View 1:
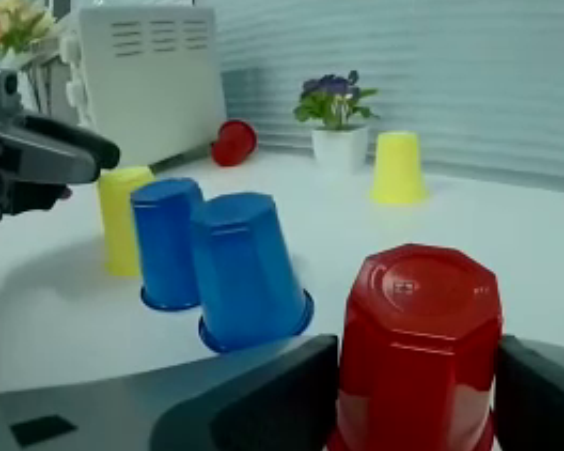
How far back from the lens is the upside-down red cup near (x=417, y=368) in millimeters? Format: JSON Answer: {"answer_mm": 76}
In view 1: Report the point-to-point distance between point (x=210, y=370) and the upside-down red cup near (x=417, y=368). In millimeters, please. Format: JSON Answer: {"answer_mm": 50}
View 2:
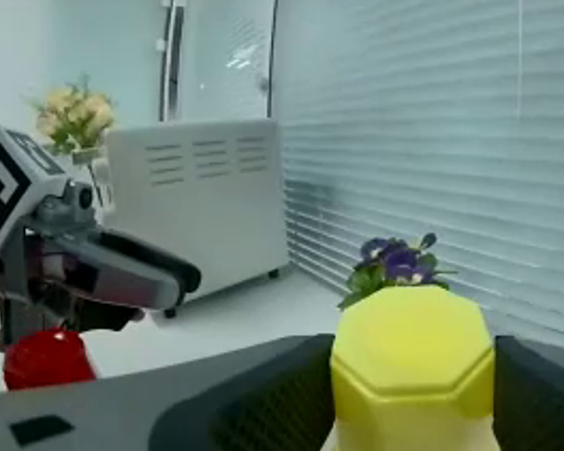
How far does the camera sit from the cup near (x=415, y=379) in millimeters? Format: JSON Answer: {"answer_mm": 89}
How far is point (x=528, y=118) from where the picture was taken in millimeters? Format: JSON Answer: {"answer_mm": 236}
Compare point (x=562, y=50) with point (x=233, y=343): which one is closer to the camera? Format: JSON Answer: {"answer": "point (x=562, y=50)"}
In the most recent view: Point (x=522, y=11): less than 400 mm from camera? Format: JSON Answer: {"answer": true}
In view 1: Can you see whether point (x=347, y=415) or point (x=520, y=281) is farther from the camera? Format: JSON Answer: {"answer": "point (x=520, y=281)"}
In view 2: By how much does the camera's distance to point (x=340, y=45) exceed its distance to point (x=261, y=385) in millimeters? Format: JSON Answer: {"answer_mm": 398}
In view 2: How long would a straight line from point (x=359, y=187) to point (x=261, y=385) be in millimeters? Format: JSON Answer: {"answer_mm": 437}
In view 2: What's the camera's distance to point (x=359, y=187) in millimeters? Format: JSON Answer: {"answer_mm": 490}
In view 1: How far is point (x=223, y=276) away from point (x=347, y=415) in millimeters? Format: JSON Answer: {"answer_mm": 99}
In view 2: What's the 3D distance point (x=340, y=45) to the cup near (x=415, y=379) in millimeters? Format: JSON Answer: {"answer_mm": 522}
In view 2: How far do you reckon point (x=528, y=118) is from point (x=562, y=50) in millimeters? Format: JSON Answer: {"answer_mm": 77}
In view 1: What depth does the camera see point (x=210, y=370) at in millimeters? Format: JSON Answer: {"answer_mm": 79}
